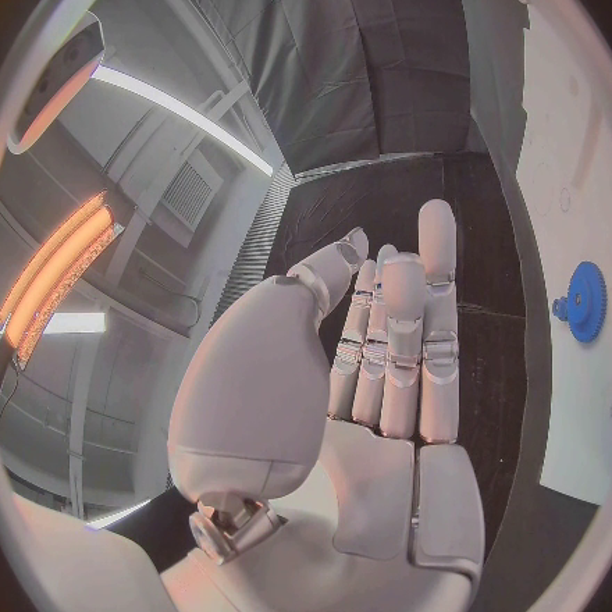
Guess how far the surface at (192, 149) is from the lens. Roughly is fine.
121cm
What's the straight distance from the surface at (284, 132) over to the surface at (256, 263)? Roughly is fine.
72cm
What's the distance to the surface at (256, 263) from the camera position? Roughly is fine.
113cm
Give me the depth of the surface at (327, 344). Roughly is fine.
77cm
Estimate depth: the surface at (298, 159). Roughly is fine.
117cm
